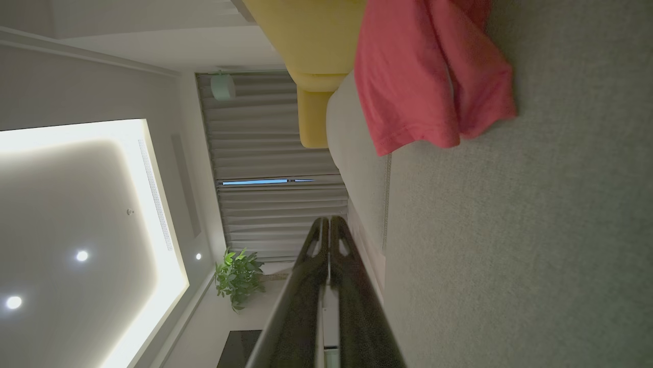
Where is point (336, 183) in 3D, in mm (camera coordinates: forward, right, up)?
(3788, 151, 311)

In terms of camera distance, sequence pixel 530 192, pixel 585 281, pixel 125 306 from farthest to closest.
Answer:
pixel 125 306 → pixel 530 192 → pixel 585 281

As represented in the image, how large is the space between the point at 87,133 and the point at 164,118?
38.94 inches

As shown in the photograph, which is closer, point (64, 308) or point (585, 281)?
point (585, 281)

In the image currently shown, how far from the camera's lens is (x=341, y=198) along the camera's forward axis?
3.884 meters

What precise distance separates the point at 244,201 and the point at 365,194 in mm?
3451

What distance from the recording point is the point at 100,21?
4.733 ft

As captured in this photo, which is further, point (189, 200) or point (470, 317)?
point (189, 200)

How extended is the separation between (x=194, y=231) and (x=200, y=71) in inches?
84.63

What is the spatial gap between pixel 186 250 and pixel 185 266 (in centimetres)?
20.6

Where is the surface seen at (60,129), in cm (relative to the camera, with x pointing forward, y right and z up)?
(173.9, -194.0, 54.8)

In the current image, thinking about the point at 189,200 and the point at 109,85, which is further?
the point at 189,200

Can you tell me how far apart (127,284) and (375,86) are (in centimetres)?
326.8

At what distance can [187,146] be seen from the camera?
3437 millimetres

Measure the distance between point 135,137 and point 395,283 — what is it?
319.6cm

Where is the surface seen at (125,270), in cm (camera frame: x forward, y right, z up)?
(252.3, -206.7, -67.3)

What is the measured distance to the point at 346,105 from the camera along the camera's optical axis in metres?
0.986

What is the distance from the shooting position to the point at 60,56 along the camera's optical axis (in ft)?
5.559

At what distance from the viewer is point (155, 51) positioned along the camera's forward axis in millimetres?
2004

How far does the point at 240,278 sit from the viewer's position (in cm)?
329.5

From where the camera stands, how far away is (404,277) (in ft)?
1.048

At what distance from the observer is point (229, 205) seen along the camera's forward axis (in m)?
3.869

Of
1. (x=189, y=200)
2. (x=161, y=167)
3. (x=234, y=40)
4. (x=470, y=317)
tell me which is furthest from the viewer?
(x=189, y=200)
